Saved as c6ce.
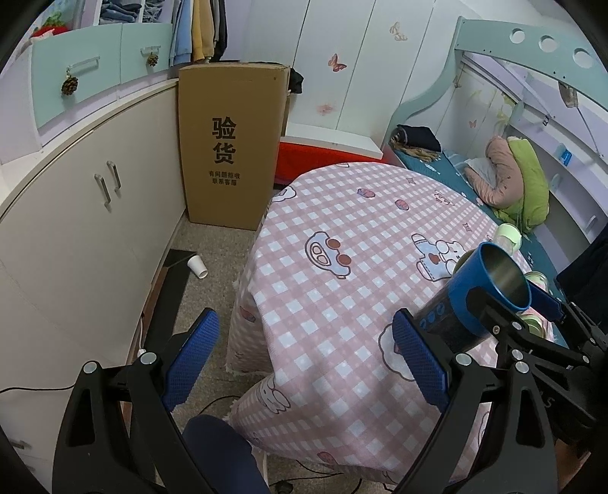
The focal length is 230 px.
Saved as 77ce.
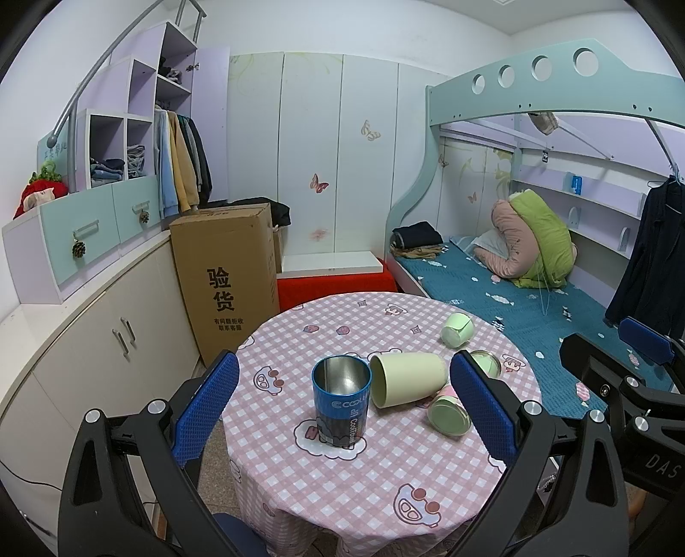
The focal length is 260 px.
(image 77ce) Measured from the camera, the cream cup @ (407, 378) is 334 millimeters away.
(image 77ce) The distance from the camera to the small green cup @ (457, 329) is 458 millimeters.
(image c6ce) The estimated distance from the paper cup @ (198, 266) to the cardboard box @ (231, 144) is 565 millimeters.
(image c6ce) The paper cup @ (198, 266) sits 1000 millimeters from the camera.
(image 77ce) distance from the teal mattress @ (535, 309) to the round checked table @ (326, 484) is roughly 1366 millimeters
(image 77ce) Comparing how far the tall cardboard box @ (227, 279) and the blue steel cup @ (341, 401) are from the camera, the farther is the tall cardboard box.
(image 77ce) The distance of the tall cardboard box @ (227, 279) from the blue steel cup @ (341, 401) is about 1030 millimeters.
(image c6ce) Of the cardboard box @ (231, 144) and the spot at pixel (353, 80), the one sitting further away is the spot at pixel (353, 80).
